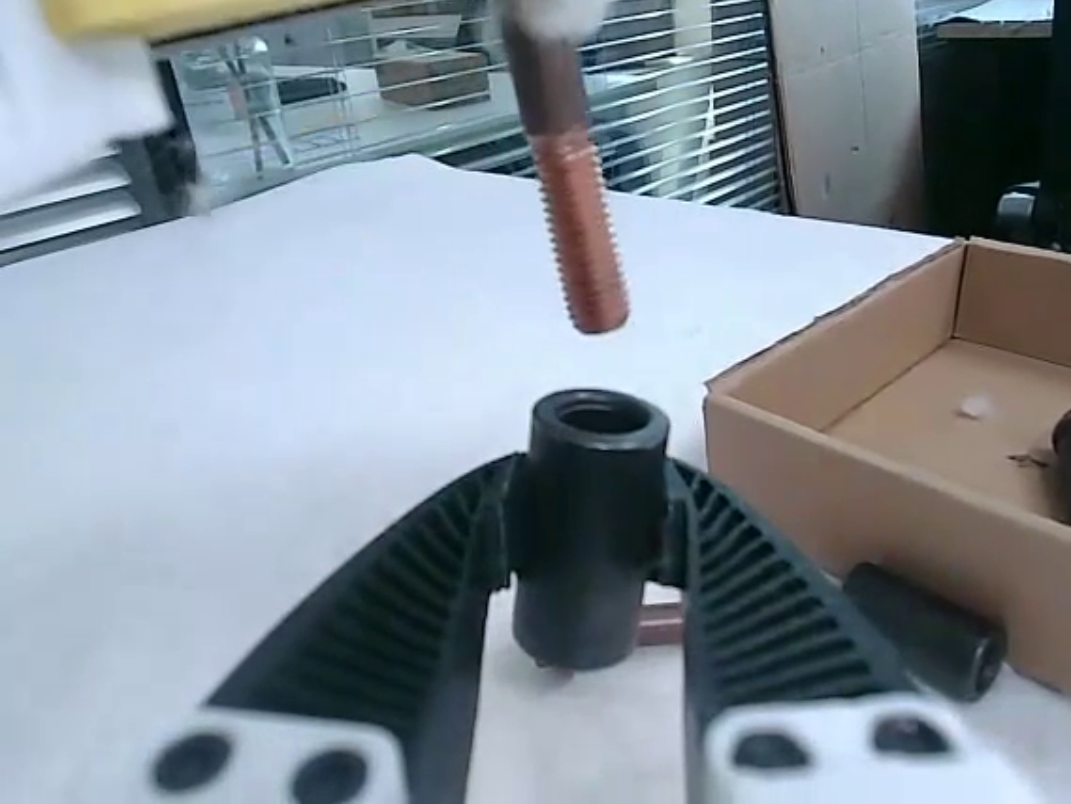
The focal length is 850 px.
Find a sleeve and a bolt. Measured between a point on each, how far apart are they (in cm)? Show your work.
Sleeve: at (586, 562), depth ≈ 11.9 cm
Bolt: at (563, 166), depth ≈ 12.7 cm
Gap across the image ≈ 5.7 cm
Depth gap = 12.7 − 11.9 = 0.8 cm
Total distance = √(gap across the image² + depth gap²) = √(5.7² + 0.8²) = 5.8 cm
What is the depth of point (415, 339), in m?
0.43
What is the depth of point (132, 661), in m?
0.24
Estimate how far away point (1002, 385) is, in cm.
32.5
